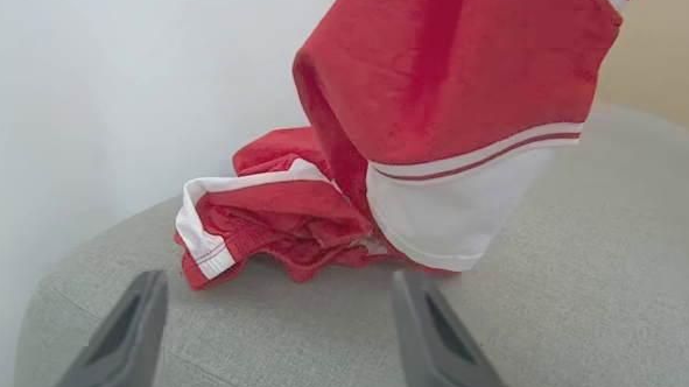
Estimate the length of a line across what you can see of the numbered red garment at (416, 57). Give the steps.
Physical size ≈ 14.4 cm
Edge pixels: (335, 2), (558, 152)
Size in the image = √((558 - 335)² + (152 - 2)²) = 269 px
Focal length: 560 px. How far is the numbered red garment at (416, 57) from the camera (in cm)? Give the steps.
Distance = focal length × physical size / size in the image = 560 × 14.4 / 269 = 30.0 cm
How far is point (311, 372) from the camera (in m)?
0.36
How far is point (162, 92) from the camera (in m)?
0.69
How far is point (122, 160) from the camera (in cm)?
67.1
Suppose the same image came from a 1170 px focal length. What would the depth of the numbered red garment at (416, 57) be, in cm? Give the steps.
Distance = focal length × physical size / size in the image = 1170 × 14.4 / 269 = 62.6 cm
